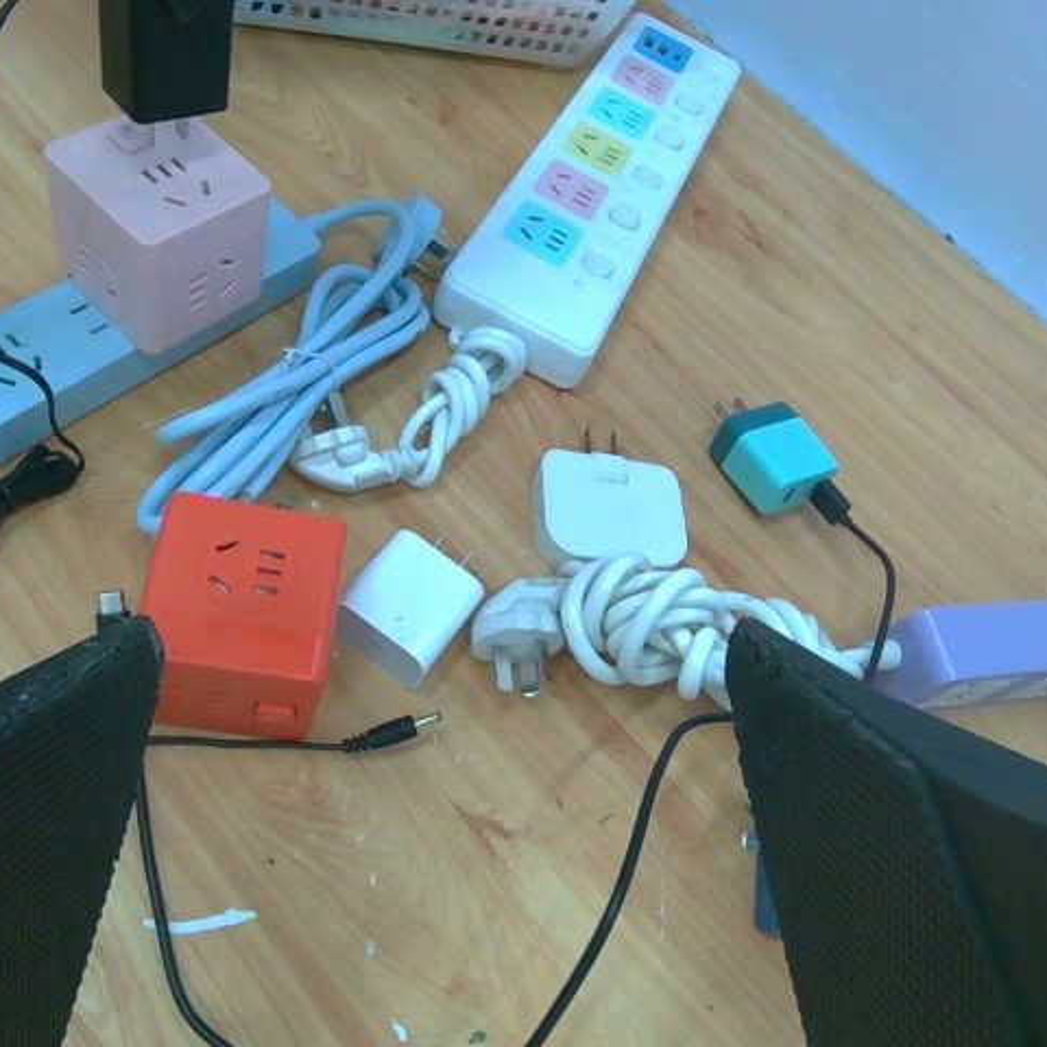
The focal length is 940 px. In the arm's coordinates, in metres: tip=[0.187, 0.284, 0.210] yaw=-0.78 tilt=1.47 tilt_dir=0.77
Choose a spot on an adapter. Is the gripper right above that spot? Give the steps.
Adapter: pixel (238, 600)
Going straight down, the gripper lands at: (303, 904)
Offset right in the image ≈ -0.036 m
Offset up in the image ≈ 0.074 m
Image right, in the arm's axes = (cos(yaw), sin(yaw)) = (cos(-0.78), sin(-0.78)) = (0.711, -0.703)
Image up, in the arm's axes = (-sin(yaw), cos(yaw)) = (0.703, 0.711)
Move = offset right * image right + offset up * image up = -0.036 * (0.711, -0.703) + 0.074 * (0.703, 0.711) = (0.026, 0.078) m
Target = tip + move = (0.187, 0.284) + (0.026, 0.078) = (0.213, 0.362) m
Distance to move = sqrt(0.026^2 + 0.078^2) = 0.082 m
Lined up (within 0.02 m)? 0.082 >= 0.02, so no
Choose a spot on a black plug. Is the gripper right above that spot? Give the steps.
Black plug: pixel (155, 42)
Going straight down, the gripper lands at: (303, 904)
Offset right in the image ≈ -0.087 m
Offset up in the image ≈ 0.215 m
Image right, in the arm's axes = (cos(yaw), sin(yaw)) = (cos(-0.78), sin(-0.78)) = (0.711, -0.703)
Image up, in the arm's axes = (-sin(yaw), cos(yaw)) = (0.703, 0.711)
Move = offset right * image right + offset up * image up = -0.087 * (0.711, -0.703) + 0.215 * (0.703, 0.711) = (0.089, 0.214) m
Target = tip + move = (0.187, 0.284) + (0.089, 0.214) = (0.276, 0.498) m
Distance to move = sqrt(0.089^2 + 0.214^2) = 0.232 m
Lined up (within 0.02 m)? 0.232 >= 0.02, so no
